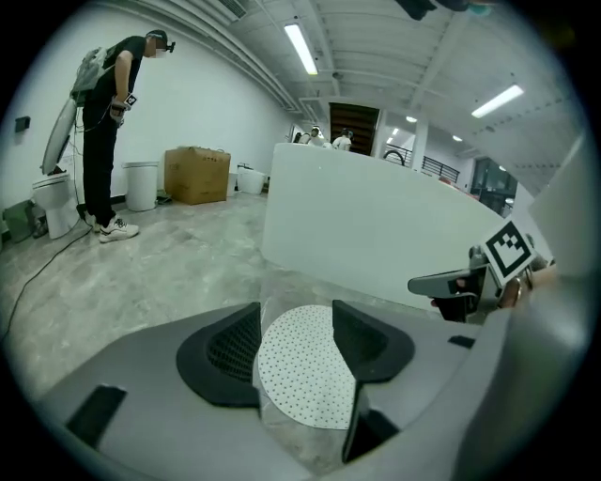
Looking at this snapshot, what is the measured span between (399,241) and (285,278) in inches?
19.41

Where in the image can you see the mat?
(300, 375)

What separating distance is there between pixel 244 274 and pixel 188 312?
267mm

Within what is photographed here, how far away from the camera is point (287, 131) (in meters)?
3.850

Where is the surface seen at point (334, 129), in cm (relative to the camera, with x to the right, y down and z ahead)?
(105.9, -320.9, 356.5)

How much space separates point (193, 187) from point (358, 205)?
1632 mm

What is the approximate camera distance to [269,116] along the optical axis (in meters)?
2.892

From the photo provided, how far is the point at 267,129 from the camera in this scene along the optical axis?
303.9cm

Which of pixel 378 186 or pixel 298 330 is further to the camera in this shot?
pixel 378 186

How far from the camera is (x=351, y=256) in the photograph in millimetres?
567

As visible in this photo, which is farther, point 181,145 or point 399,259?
point 181,145

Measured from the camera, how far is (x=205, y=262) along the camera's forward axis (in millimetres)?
577

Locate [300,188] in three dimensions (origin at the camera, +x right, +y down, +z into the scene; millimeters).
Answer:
(3, -195, 552)

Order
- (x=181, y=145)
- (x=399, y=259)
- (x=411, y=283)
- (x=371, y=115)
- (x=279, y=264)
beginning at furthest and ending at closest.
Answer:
(x=371, y=115)
(x=181, y=145)
(x=279, y=264)
(x=399, y=259)
(x=411, y=283)

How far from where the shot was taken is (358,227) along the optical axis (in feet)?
1.718

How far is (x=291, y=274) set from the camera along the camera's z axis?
0.642 metres

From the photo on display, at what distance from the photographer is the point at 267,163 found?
3598 mm

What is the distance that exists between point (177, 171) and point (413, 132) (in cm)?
609.0
